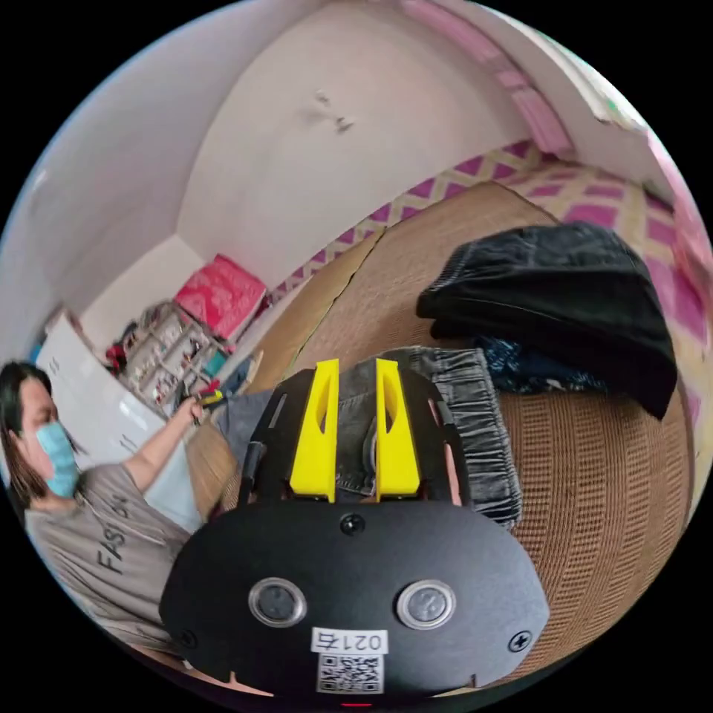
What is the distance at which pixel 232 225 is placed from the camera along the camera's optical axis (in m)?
2.255

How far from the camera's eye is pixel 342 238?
6.616 feet

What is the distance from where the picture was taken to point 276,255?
248.0 centimetres

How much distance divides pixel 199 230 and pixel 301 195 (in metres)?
2.158

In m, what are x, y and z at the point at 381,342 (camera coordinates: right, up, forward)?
(0.060, 0.063, 0.545)

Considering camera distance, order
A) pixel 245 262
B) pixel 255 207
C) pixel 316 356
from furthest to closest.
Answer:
pixel 245 262, pixel 255 207, pixel 316 356

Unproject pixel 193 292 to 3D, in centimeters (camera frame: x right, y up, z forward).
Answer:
(-239.8, 106.4, 242.0)

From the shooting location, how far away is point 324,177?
154.8cm

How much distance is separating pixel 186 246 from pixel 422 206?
3938 millimetres

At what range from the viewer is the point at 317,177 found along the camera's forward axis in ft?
5.111

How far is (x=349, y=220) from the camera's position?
1.853 meters

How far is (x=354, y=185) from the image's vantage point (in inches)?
60.86

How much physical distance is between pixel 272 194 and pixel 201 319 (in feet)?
6.249

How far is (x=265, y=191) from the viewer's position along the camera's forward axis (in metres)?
1.793

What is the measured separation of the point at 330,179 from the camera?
5.096 feet

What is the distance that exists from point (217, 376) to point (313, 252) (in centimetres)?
204.8

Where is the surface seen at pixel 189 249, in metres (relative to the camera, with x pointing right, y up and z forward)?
(-3.056, 2.109, 2.732)

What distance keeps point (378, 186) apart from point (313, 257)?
1.137 meters

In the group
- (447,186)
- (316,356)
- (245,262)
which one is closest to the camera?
(316,356)

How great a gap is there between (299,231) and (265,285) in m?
1.206

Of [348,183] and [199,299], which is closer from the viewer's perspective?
[348,183]

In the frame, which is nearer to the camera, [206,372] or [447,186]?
[447,186]

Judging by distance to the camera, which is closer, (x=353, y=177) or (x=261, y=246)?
(x=353, y=177)
